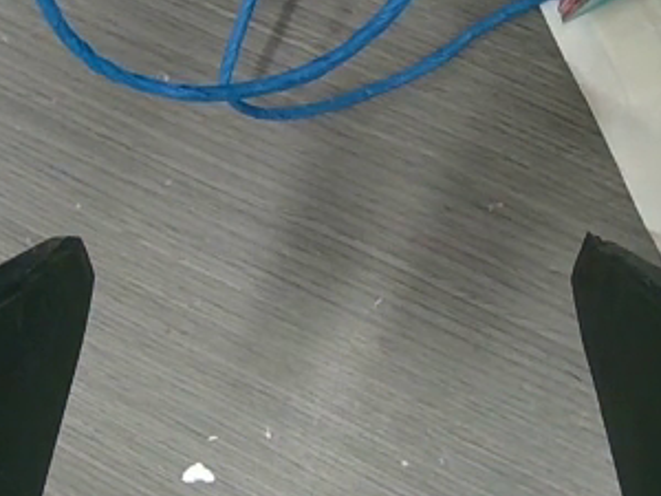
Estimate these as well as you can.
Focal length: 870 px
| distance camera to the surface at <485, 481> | 27.7 centimeters |
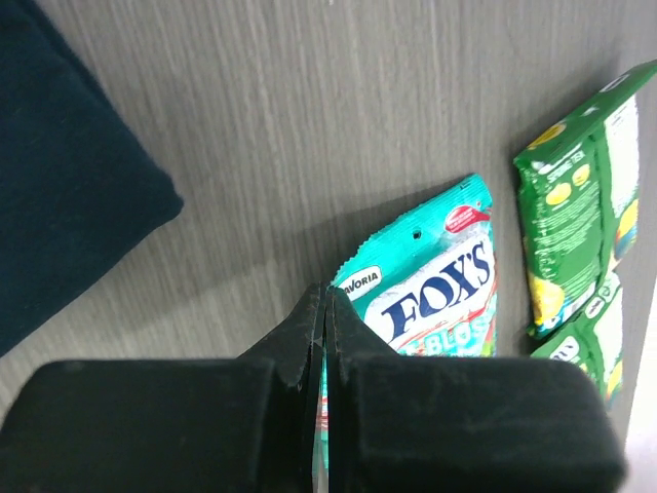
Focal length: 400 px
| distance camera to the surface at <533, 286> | 27.5 centimeters |
